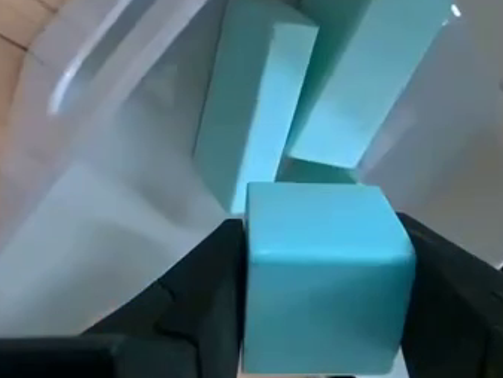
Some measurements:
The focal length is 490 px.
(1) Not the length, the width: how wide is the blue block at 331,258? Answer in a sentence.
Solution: To grasp the blue block at 331,258, the gripper must open about 29 millimeters.
